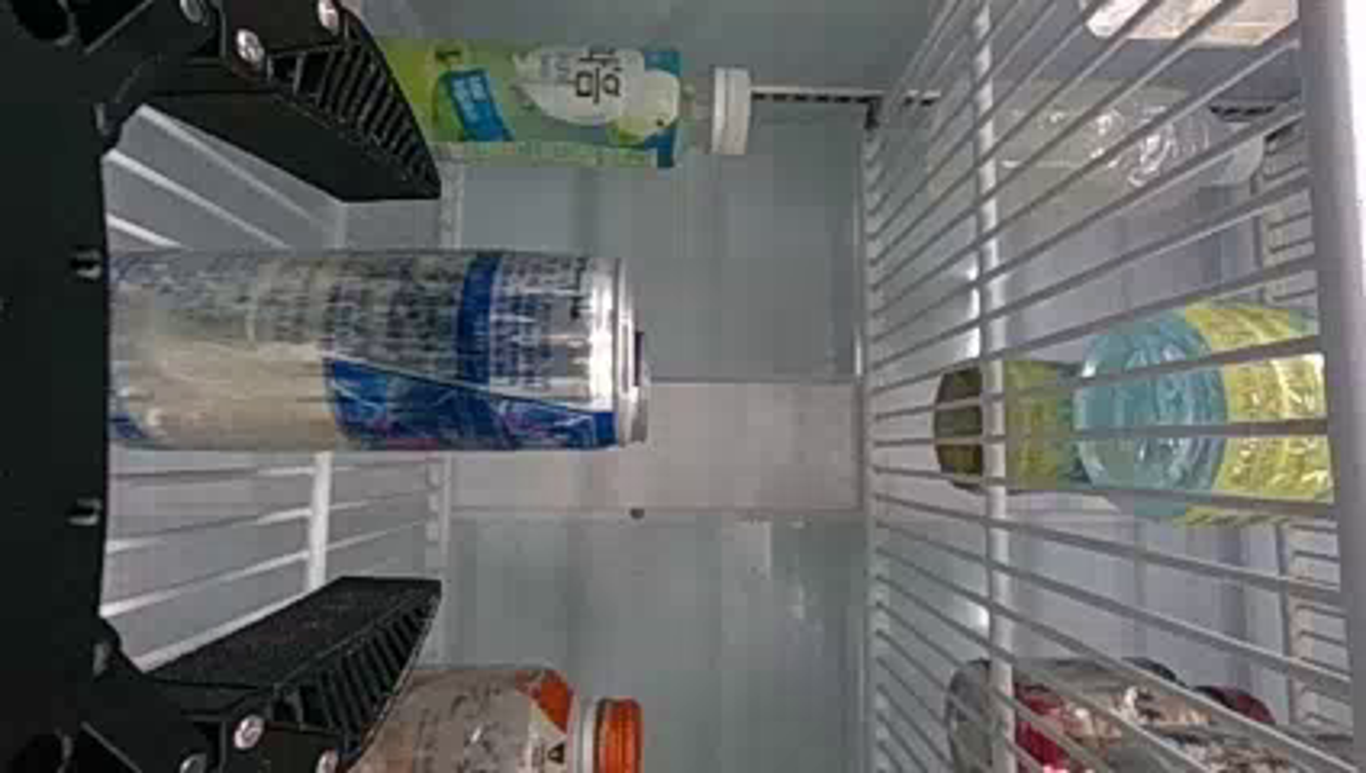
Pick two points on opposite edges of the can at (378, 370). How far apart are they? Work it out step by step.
Physical size ≈ 5.0 cm
Edge pixels: (378, 252), (378, 449)
Size in pixels = 449 - 252 = 197 px
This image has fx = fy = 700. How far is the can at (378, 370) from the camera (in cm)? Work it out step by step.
Depth = focal length * physical size / size in pixels = 700 * 5.0 / 197 = 17.8 cm
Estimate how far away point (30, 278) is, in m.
0.08
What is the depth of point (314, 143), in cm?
14.2
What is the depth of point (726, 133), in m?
0.33
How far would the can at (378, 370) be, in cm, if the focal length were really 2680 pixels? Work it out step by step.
Depth = focal length * physical size / size in pixels = 2680 * 5.0 / 197 = 68.0 cm
